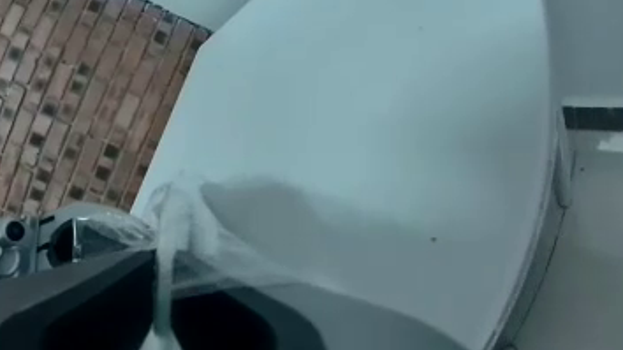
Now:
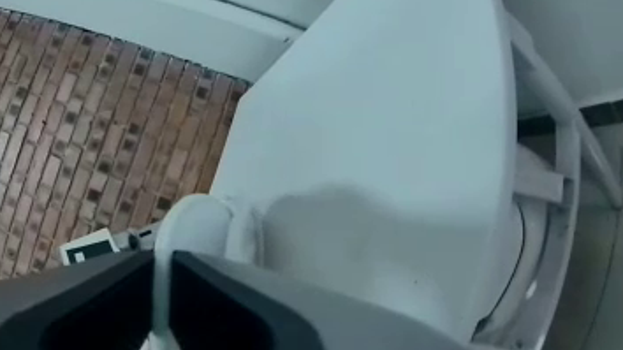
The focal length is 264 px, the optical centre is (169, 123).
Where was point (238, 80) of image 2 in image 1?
[200, 27]
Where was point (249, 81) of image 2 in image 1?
[211, 30]
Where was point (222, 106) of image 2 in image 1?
[180, 53]
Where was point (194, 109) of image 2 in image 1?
[150, 54]
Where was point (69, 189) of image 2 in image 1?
[10, 132]
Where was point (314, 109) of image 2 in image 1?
[287, 46]
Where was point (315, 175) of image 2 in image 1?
[286, 114]
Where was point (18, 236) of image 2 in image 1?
out of view
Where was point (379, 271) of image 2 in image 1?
[377, 226]
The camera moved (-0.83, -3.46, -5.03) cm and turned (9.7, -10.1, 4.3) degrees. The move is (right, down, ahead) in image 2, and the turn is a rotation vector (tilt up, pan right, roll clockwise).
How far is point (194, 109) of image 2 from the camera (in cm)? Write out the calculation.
Same point in image 1: (150, 54)
Lens distortion: small
Without the rotation = (150, 54) rotated by (-9.7, 10.1, -4.3) degrees = (193, 100)
Shift in y = 100 - 109 = -9 px, too small to triangulate
Estimated depth ~ 96.3 cm
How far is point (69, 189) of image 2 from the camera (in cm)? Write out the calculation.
Same point in image 1: (10, 132)
Lens distortion: too large to triangulate
Estimated depth ~ 94.0 cm
